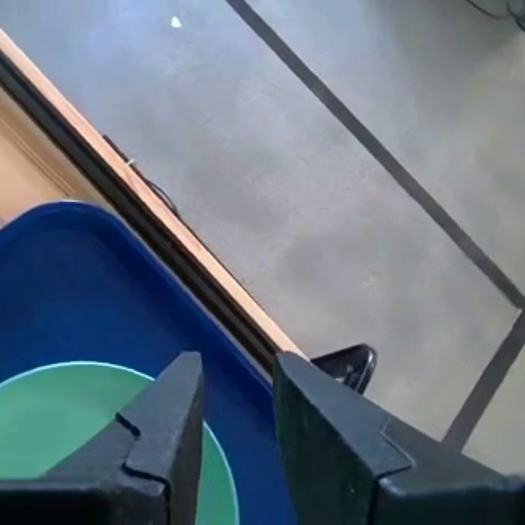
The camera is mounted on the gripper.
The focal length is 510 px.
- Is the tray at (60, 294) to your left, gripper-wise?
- yep
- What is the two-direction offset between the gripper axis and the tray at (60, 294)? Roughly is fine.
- Move the gripper 13 centimetres left and 12 centimetres down.
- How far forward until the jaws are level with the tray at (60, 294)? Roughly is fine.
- The tray at (60, 294): 34 centimetres.
